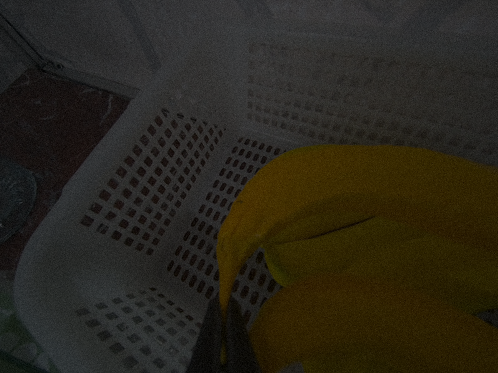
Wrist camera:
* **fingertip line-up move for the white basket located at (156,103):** left by 0.06 metres / up by 0.07 metres
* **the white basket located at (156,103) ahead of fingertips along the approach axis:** 0.12 metres
